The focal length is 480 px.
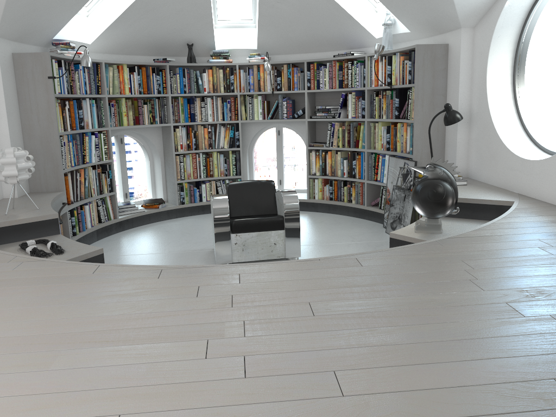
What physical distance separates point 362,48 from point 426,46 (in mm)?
1402

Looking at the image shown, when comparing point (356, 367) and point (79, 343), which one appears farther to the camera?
point (79, 343)

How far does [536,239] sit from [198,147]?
15.4 ft

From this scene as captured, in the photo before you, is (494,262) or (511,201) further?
(511,201)

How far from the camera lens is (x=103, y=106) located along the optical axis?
18.5 feet

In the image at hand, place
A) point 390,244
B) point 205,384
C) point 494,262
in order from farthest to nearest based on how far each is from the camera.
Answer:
1. point 390,244
2. point 494,262
3. point 205,384

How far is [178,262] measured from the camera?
4.72 m

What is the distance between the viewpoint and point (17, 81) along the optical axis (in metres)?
4.66

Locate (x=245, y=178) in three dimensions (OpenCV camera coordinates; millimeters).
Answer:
(-480, -225, 7152)

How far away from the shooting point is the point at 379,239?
5.30 m

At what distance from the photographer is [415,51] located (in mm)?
5134

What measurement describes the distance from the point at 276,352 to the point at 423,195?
88.0 inches

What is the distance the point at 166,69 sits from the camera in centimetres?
622

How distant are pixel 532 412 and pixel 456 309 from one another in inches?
25.2

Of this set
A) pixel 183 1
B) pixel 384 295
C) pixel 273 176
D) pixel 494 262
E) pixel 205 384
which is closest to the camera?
pixel 205 384

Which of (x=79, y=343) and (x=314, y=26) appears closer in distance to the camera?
(x=79, y=343)

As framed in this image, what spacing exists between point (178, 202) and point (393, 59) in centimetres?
332

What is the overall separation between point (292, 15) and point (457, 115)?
2590 millimetres

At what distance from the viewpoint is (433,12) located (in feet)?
15.5

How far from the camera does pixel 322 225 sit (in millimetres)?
5978

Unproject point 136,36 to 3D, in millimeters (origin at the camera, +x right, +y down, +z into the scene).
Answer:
(-1749, -1940, 5930)

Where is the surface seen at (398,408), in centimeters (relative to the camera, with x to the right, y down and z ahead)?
(33, 58, 130)

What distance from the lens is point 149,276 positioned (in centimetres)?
236
